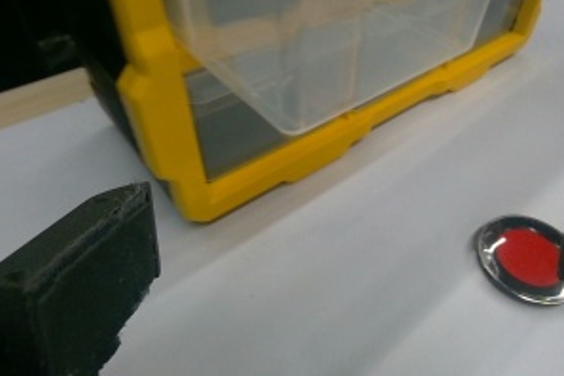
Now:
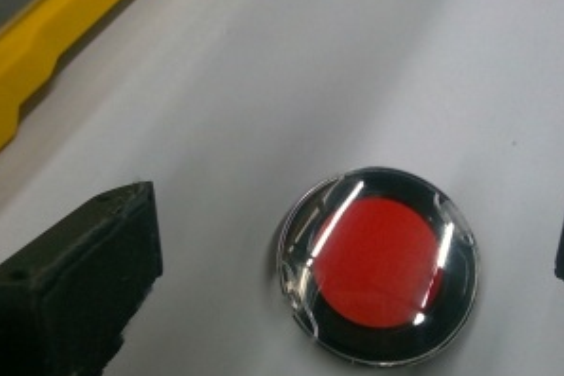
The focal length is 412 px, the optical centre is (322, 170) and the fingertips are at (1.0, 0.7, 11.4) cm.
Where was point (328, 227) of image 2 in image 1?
[505, 235]
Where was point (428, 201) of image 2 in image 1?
[558, 238]
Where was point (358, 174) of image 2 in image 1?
[522, 218]
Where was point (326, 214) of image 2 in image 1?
[505, 229]
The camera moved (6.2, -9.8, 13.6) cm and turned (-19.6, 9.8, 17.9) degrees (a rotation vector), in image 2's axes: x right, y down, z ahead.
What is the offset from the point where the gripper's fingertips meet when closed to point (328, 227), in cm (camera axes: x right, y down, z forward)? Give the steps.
In image 1: (505, 235)
Lens distortion: small
Without the rotation = (505, 235) rotated by (19.6, -9.8, -17.9) degrees = (419, 48)
Disparity in y = 48 - 227 = -179 px
Pixels from centre = 48 - 170 = -122 px
Depth = (focal length · move down - pixels from centre · move ahead) / disparity = (412 · (-9.8) - (-122) · 13.6) / (-179) = (-4037.6 - (-1659.2)) / (-179) = -2378.4 / (-179) = 13.3 cm
Right of the camera = (x - centre x) · depth / focal length = (328 - 322) · 13.3 / 412 = 0.2 cm
Down from the camera = (y - centre y) · depth / focal length = (227 - 170) · 13.3 / 412 = 1.8 cm
From the fingertips = (right, down, depth) - fingertips = (0.2, 1.8, 13.3) - (1.0, 0.7, 11.4) = (-0.8, 1.1, 1.9) cm
Between the fingers? no
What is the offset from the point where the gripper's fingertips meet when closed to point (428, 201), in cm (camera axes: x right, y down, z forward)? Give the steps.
In image 1: (558, 238)
Lens distortion: small
Without the rotation = (558, 238) rotated by (19.6, -9.8, -17.9) degrees = (465, 36)
Disparity in y = 36 - 201 = -165 px
Pixels from centre = 36 - 170 = -134 px
Depth = (focal length · move down - pixels from centre · move ahead) / disparity = (412 · (-9.8) - (-134) · 13.6) / (-165) = (-4037.6 - (-1822.4)) / (-165) = -2215.2 / (-165) = 13.4 cm
Right of the camera = (x - centre x) · depth / focal length = (428 - 322) · 13.4 / 412 = 3.4 cm
Down from the camera = (y - centre y) · depth / focal length = (201 - 170) · 13.4 / 412 = 1.0 cm
From the fingertips = (right, down, depth) - fingertips = (3.4, 1.0, 13.4) - (1.0, 0.7, 11.4) = (2.4, 0.3, 2.0) cm
Between the fingers? no
